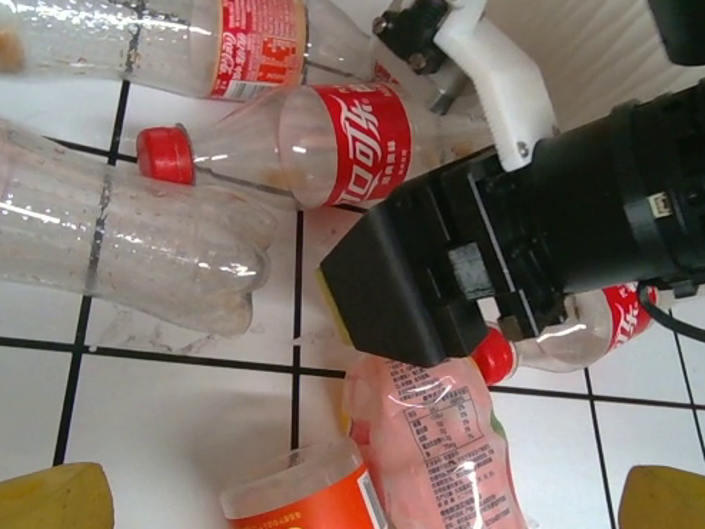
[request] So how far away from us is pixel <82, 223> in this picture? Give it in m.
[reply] 0.216
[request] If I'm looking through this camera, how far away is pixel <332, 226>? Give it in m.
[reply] 0.324
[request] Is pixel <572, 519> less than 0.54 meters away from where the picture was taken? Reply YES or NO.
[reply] YES
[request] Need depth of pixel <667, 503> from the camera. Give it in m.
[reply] 0.079
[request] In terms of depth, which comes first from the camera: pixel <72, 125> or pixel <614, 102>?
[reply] pixel <72, 125>
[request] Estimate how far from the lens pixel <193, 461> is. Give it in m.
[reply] 0.244
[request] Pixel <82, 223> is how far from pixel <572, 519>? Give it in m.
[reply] 0.297
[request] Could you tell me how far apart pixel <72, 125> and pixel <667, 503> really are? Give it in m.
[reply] 0.292
